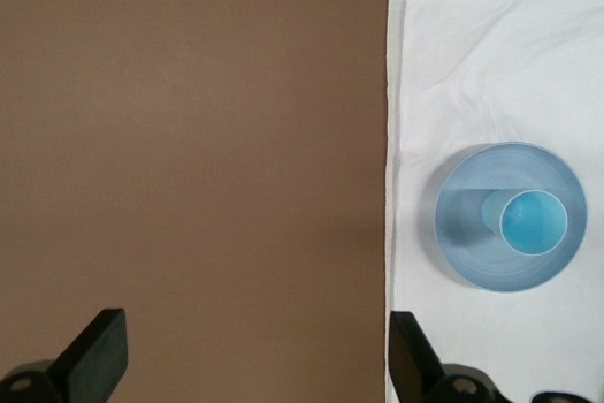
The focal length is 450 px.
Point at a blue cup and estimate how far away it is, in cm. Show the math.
Position in the image: (528, 218)
Endpoints: (483, 222), (566, 222)
Span in the image = 566 − 483 = 83 px
True span ≈ 9.4 cm
Depth = focal length × true span ÷ span in the image = 450 × 9.4 ÷ 83 = 51.0 cm
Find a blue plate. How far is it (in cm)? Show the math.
Position in the image: (480, 256)
Endpoints: (435, 217), (586, 217)
Span in the image = 586 − 435 = 151 px
True span ≈ 19.2 cm
Depth = focal length × true span ÷ span in the image = 450 × 19.2 ÷ 151 = 57.2 cm
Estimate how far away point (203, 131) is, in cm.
59.7
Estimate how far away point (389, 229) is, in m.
0.600
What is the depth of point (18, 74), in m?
0.598
